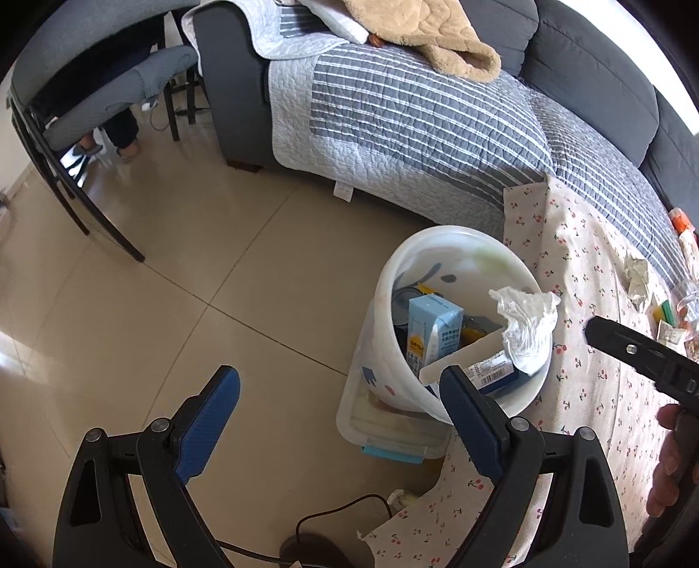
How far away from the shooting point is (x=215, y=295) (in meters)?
0.54

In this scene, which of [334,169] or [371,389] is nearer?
[371,389]

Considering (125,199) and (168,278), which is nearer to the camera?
(168,278)

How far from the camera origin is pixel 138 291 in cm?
52.4

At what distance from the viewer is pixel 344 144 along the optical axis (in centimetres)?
47.7

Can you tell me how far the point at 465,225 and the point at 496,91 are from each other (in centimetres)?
29.5

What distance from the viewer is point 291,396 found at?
1.520ft

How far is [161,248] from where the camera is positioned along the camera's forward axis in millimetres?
579

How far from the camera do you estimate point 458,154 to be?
0.39 metres

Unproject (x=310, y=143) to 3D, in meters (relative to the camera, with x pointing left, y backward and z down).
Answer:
(0.066, -0.501, -0.321)

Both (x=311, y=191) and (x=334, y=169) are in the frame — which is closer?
(x=334, y=169)

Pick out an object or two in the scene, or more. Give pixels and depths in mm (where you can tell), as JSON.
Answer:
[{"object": "crumpled white tissue", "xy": [529, 323], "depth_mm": 192}, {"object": "cherry-print cloth", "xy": [590, 262]}, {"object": "light-blue carton", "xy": [433, 323], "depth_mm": 240}, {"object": "striped quilt", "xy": [415, 118], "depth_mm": 373}, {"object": "grey chair", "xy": [109, 99]}, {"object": "clear container", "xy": [389, 433]}]

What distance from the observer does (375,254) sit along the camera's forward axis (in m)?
0.60

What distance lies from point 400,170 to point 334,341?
0.36 metres

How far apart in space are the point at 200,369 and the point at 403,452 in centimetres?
40.2

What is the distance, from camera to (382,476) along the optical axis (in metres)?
0.40

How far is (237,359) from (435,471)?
44.2 cm

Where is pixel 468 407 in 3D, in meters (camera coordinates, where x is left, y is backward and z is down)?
(-0.043, -0.078, 0.038)
